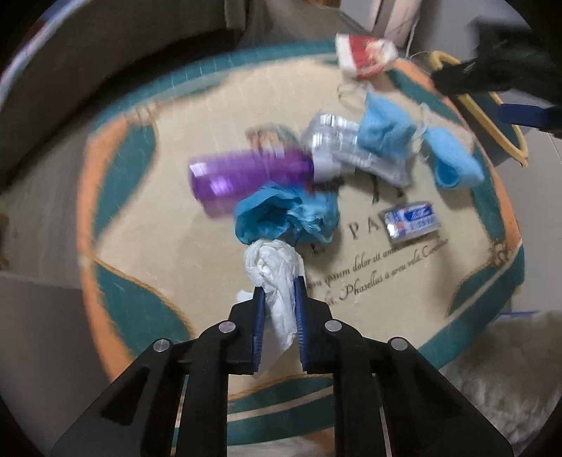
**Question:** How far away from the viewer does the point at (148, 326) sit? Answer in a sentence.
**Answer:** I'd say 13.6 cm.

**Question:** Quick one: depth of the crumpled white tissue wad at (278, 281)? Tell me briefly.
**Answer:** Maybe 10.9 cm.

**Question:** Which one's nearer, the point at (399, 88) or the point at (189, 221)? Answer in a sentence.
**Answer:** The nearer one is the point at (189, 221).

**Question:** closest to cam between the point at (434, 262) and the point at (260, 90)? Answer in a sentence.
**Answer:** The closer one is the point at (434, 262).

